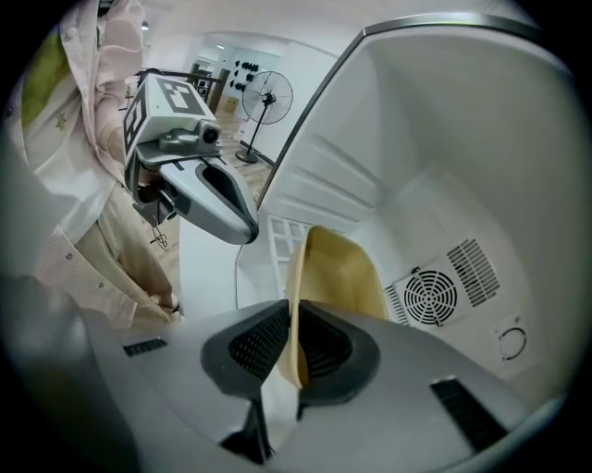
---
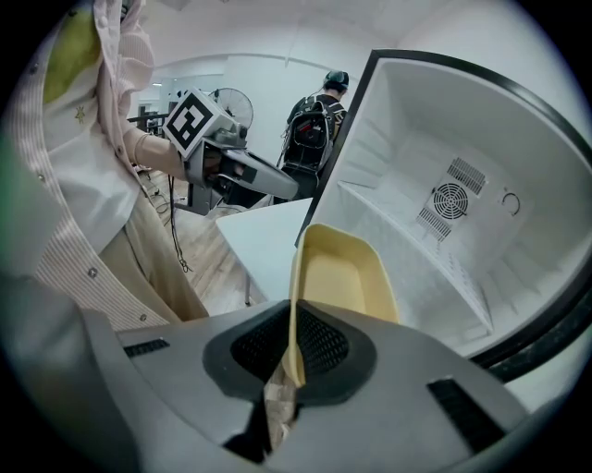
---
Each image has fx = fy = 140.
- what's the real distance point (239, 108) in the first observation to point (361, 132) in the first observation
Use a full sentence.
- The estimated distance from point (361, 132) in the first observation to point (239, 108) in the first observation is 3428 millimeters.
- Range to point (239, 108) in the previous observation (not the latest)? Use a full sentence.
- The distance from the camera to point (239, 108) in the previous observation (not the latest) is 2161 millimeters.
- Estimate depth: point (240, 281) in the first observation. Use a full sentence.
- Point (240, 281) in the first observation has a depth from the camera of 290 millimeters.
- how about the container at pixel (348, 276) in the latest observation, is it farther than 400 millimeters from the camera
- no
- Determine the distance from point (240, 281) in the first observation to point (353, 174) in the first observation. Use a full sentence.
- A straight line from point (240, 281) in the first observation to point (353, 174) in the first observation would be 300 millimeters long.
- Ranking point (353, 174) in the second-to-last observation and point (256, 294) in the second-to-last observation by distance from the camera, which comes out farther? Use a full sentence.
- Looking at point (353, 174) in the second-to-last observation and point (256, 294) in the second-to-last observation, the one further back is point (256, 294) in the second-to-last observation.
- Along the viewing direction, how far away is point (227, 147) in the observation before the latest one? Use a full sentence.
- The depth of point (227, 147) in the observation before the latest one is 1941 millimeters.
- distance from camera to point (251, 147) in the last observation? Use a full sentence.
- The camera sees point (251, 147) in the last observation at a depth of 2096 millimeters.
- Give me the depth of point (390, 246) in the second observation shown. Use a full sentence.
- The range from the camera to point (390, 246) in the second observation shown is 351 millimeters.
